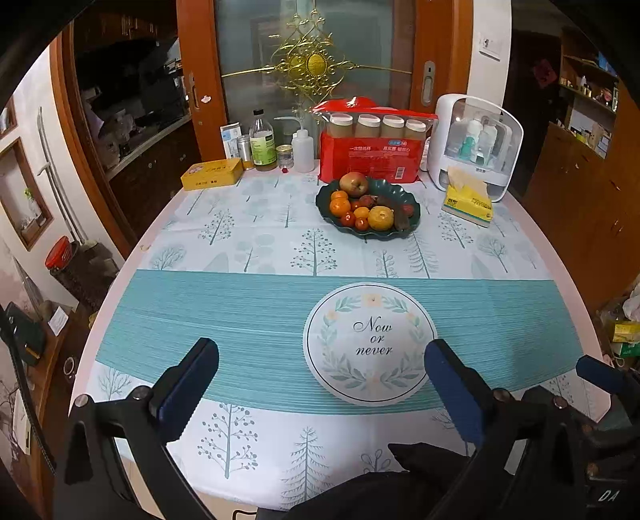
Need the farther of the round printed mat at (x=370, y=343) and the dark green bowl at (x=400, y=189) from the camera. The dark green bowl
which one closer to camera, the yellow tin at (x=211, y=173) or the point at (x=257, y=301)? The point at (x=257, y=301)
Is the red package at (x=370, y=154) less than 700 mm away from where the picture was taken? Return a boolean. True
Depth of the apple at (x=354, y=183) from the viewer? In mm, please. 550 mm
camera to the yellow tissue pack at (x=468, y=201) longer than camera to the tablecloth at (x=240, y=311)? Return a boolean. True
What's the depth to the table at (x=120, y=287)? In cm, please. 41.8 cm
